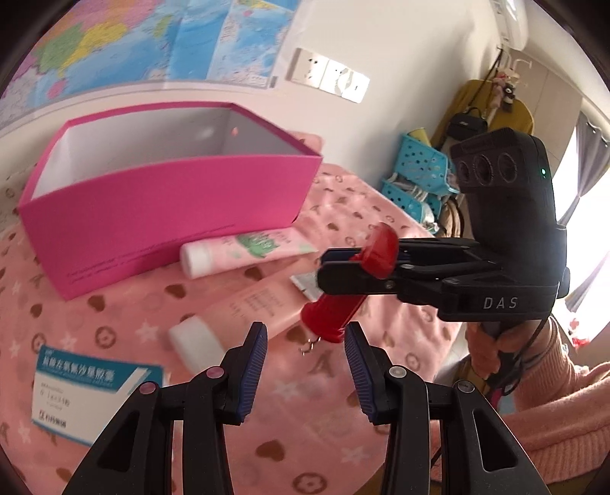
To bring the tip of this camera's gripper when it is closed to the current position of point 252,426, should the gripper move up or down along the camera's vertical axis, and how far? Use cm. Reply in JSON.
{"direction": "down", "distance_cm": 7.3}

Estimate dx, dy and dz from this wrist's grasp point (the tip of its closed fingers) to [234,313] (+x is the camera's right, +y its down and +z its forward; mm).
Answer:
(-50, -2, 29)

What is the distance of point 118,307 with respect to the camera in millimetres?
151

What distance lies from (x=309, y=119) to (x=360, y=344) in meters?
0.558

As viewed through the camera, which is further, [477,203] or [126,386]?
[477,203]

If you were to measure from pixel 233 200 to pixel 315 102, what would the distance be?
1.412 ft

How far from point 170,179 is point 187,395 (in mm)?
147

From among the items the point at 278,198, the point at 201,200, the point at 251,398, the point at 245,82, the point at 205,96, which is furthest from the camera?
the point at 245,82

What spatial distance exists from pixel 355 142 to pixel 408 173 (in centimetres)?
30.3

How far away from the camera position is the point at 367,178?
82.9cm

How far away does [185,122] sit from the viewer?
0.293 m

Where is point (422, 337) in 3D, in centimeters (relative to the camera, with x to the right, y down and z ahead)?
(13.5, 8.0, 23.9)

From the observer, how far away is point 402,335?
232 mm

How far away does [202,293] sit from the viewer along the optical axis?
19.5 cm

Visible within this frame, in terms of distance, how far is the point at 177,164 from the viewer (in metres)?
0.138

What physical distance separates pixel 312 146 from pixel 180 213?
0.448 m

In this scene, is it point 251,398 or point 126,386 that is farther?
point 126,386

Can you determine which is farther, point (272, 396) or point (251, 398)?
point (272, 396)

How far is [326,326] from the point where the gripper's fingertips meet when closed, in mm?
15

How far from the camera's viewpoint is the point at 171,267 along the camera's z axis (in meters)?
0.201

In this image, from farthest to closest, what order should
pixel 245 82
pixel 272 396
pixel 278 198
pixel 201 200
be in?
pixel 245 82 → pixel 278 198 → pixel 201 200 → pixel 272 396

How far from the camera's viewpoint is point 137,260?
16.9cm

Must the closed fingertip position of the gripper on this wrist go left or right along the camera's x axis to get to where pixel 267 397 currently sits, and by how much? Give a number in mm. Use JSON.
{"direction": "left", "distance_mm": 28}

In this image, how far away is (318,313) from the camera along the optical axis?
13.9cm

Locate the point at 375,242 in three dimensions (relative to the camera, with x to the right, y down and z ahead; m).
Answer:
(0.033, -0.012, 0.107)

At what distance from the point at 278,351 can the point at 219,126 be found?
378 mm

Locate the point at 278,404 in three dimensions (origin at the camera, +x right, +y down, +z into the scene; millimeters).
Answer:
(-20, 99, 148)
